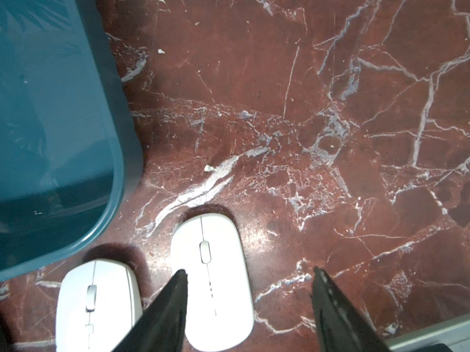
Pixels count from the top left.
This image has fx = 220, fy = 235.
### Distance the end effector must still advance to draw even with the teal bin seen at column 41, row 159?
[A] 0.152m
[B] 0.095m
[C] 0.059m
B

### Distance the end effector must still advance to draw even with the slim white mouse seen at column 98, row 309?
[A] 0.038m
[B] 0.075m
A

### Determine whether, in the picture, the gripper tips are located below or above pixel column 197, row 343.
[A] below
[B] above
B

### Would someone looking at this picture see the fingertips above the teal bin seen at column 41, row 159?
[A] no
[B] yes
A

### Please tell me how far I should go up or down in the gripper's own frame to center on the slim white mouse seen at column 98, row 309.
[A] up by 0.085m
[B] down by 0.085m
B

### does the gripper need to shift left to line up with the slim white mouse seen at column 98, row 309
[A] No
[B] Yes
B

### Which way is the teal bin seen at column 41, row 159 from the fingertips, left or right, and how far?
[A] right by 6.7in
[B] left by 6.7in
B

